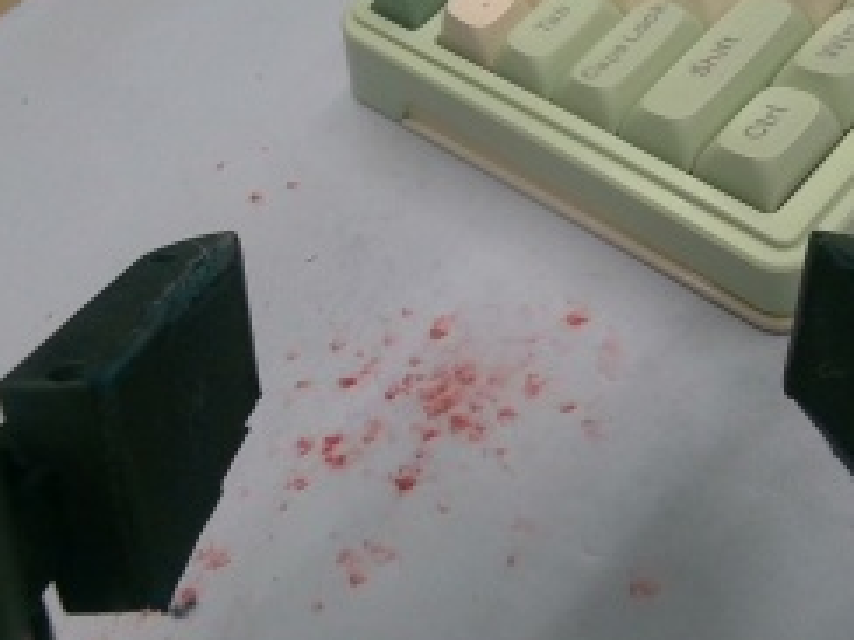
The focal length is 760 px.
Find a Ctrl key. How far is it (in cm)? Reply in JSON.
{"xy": [775, 145], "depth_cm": 13.6}
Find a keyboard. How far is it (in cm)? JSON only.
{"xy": [715, 75], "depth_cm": 14.8}
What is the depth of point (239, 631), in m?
0.153
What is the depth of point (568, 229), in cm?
17.9
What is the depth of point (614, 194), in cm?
15.6
